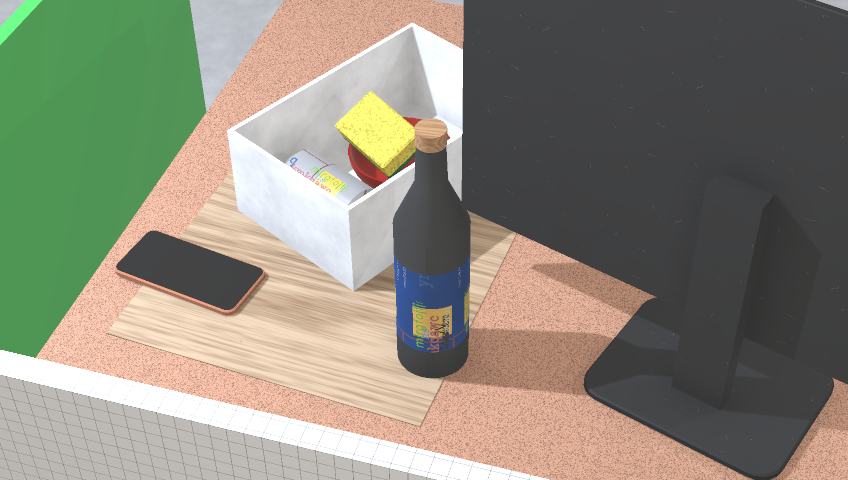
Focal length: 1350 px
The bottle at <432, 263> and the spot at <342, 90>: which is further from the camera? the spot at <342, 90>
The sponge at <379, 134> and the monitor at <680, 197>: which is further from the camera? the sponge
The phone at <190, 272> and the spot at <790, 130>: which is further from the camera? the phone at <190, 272>
